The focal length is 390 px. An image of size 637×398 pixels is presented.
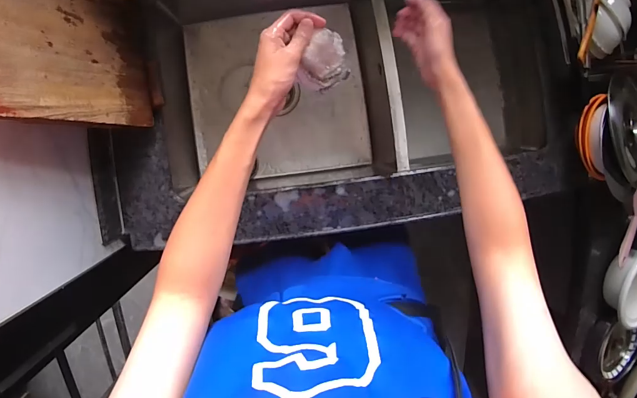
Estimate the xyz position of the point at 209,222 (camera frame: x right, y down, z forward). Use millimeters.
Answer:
(-117, 26, 405)

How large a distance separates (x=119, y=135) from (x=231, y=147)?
350 mm

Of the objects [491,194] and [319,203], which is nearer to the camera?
[491,194]

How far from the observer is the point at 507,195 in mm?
417

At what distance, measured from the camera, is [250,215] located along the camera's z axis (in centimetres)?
67.9

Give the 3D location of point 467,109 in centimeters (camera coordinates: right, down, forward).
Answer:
(18.9, -10.6, 44.9)

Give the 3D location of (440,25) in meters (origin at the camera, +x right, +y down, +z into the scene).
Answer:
(0.172, -0.226, 0.464)

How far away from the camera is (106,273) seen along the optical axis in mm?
624

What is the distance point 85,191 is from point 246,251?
43.6 cm

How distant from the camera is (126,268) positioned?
69.5 cm

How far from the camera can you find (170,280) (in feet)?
1.263

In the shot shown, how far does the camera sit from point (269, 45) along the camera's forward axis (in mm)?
404

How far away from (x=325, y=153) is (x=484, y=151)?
482 mm

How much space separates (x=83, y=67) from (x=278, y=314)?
16.59 inches

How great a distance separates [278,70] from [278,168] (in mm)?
489

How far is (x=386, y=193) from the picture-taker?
2.280ft

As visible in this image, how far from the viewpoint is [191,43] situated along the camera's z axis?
2.676 feet

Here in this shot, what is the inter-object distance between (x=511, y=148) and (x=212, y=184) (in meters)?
0.740

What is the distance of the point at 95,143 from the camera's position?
582 mm
